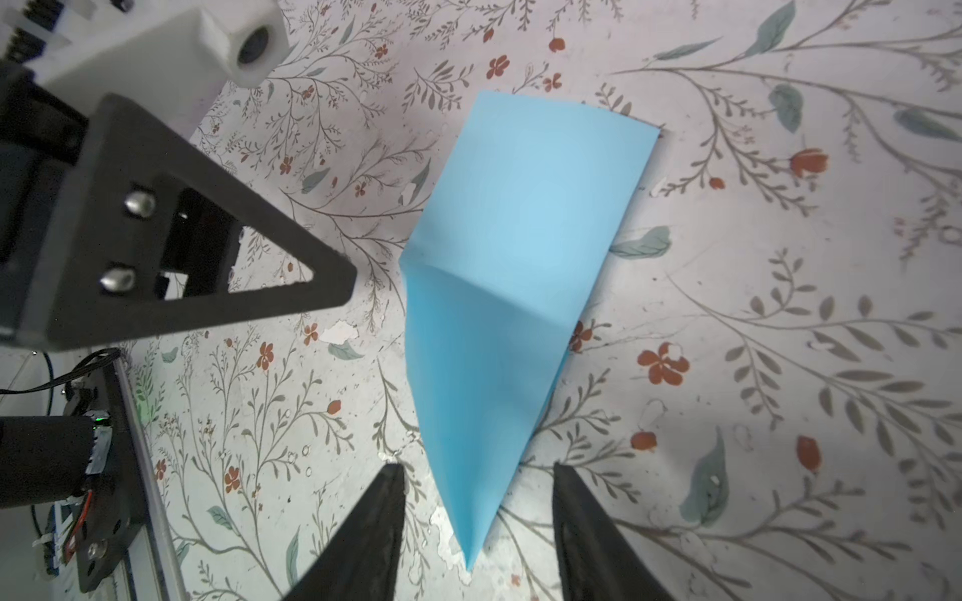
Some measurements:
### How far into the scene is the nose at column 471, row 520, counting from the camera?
14.7 cm

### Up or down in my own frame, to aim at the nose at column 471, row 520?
down

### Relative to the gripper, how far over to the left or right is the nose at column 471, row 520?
left by 0.2 cm

